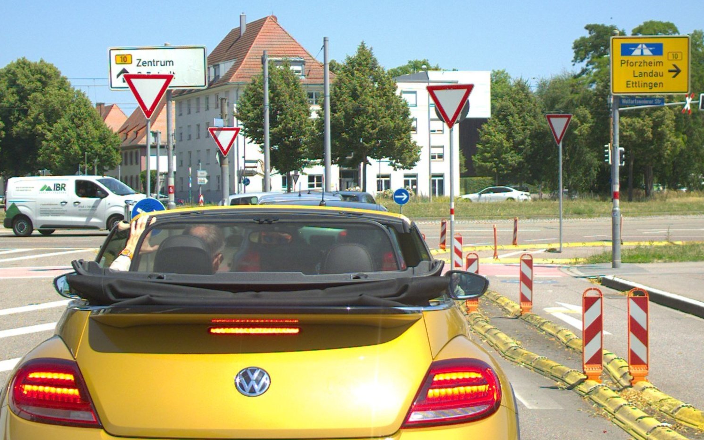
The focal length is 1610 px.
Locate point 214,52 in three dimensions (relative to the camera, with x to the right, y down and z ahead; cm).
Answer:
(-259, -314, 3040)

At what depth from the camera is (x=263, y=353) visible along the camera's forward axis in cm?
511

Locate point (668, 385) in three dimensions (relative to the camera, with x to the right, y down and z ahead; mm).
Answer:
(2515, 1304, 12816)

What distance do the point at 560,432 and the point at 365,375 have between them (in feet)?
17.7

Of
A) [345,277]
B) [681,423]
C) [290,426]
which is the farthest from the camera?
[681,423]

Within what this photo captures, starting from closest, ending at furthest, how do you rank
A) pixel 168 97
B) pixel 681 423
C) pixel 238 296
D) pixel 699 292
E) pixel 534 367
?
pixel 238 296
pixel 681 423
pixel 534 367
pixel 699 292
pixel 168 97

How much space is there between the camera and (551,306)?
21.4 meters

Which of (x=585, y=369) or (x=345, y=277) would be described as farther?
(x=585, y=369)

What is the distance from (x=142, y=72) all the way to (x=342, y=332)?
2565cm

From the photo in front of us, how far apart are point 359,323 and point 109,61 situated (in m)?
25.7

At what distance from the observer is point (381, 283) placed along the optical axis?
6.30m

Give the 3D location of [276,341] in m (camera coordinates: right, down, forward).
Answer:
(-0.24, 0.39, 5.18)

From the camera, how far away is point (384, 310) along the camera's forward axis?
527 centimetres

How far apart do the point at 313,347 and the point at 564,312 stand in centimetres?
1560

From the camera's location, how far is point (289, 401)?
196 inches

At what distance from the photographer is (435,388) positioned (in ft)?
16.8

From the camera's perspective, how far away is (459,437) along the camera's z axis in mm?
5107

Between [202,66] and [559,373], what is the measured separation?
18.4m

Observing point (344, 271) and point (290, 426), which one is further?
point (344, 271)

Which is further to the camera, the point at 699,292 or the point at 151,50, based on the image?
the point at 151,50

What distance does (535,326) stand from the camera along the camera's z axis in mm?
18337

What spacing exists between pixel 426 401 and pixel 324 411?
320 millimetres

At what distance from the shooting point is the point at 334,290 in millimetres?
5331
